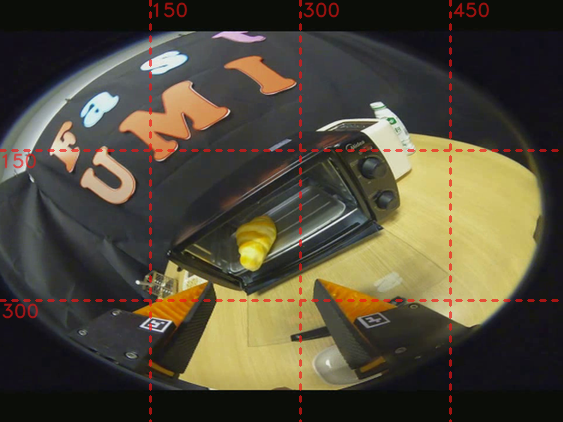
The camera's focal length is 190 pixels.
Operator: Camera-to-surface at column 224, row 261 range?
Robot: ~35.0 cm
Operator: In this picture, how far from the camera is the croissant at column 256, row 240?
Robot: ~32.3 cm
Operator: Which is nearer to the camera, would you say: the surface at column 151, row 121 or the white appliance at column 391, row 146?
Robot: the white appliance at column 391, row 146
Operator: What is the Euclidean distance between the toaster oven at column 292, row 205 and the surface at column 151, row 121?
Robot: ~67.8 cm
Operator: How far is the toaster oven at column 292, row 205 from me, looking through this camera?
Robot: ~40.6 cm
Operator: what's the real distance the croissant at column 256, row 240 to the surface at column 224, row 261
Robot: ~9.0 cm
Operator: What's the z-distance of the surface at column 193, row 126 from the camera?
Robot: ~60.6 cm
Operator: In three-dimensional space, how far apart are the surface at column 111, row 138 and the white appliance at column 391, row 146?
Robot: ~99.3 cm
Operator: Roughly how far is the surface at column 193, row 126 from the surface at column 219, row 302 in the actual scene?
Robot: ~68.5 cm
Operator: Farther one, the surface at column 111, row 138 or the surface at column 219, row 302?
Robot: the surface at column 111, row 138
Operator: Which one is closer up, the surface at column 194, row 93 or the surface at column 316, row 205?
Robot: the surface at column 316, row 205
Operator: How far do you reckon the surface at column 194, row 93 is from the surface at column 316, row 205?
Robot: ~65.0 cm
